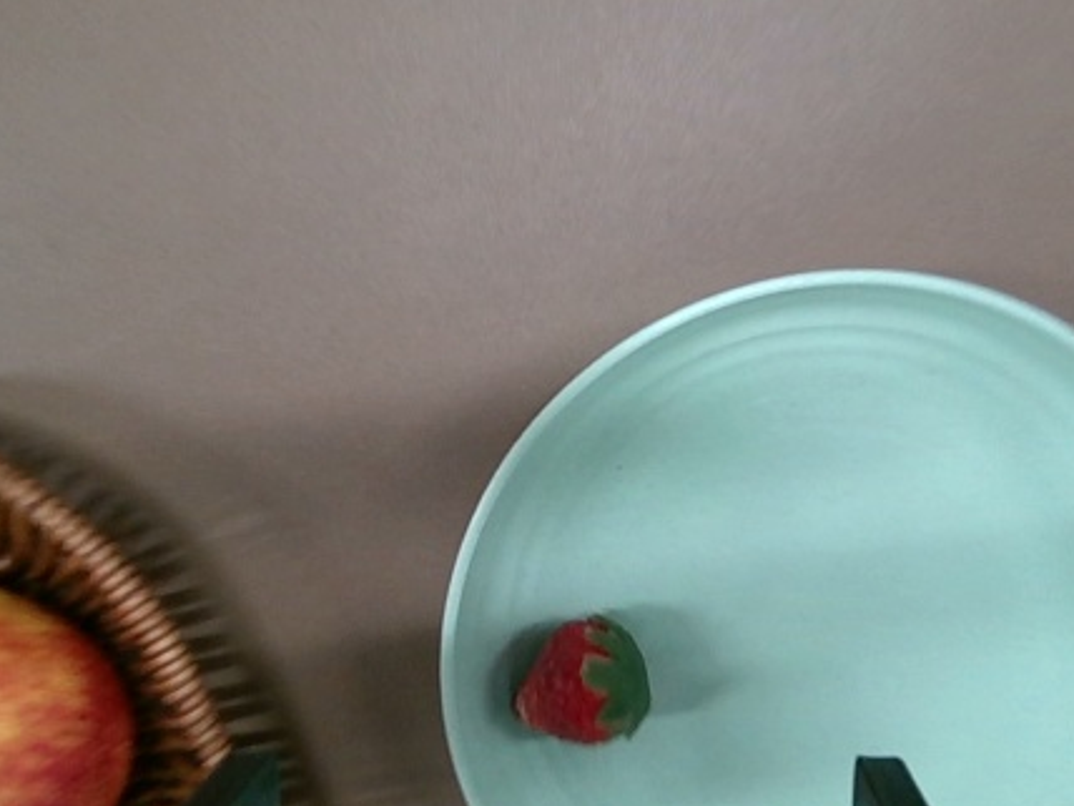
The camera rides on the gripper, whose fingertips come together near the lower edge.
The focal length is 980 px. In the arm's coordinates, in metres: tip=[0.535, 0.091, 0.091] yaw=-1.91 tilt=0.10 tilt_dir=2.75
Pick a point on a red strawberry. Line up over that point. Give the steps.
Red strawberry: pixel (585, 689)
Spot straight below the gripper: (592, 582)
Error right in the image ≈ -0.001 m
Error up in the image ≈ -0.016 m
Image right, in the arm's axes = (cos(yaw), sin(yaw)) = (cos(-1.91), sin(-1.91)) = (-0.333, -0.943)
Image up, in the arm's axes = (-sin(yaw), cos(yaw)) = (0.943, -0.333)
Move = error right × image right + error up × image up = -0.001 × (-0.333, -0.943) + (-0.016) × (0.943, -0.333) = (-0.015, 0.006) m
Goal = tip + move = (0.535, 0.091) + (-0.015, 0.006) = (0.520, 0.097) m
Length of the move = √((-0.015)² + 0.006²) = 0.016 m
Lined up before moving (within 0.02 m)? 0.016 < 0.02, so yes
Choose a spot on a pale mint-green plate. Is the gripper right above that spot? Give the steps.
Pale mint-green plate: pixel (887, 518)
Spot straight below the gripper: (592, 582)
Error right in the image ≈ 0.077 m
Error up in the image ≈ 0.016 m
Image right, in the arm's axes = (cos(yaw), sin(yaw)) = (cos(-1.91), sin(-1.91)) = (-0.333, -0.943)
Image up, in the arm's axes = (-sin(yaw), cos(yaw)) = (0.943, -0.333)
Move = error right × image right + error up × image up = 0.077 × (-0.333, -0.943) + 0.016 × (0.943, -0.333) = (-0.011, -0.078) m
Goal = tip + move = (0.535, 0.091) + (-0.011, -0.078) = (0.524, 0.013) m
Length of the move = √((-0.011)² + (-0.078)²) = 0.079 m
Lined up (within 0.02 m)? 0.079 ≥ 0.02, so no
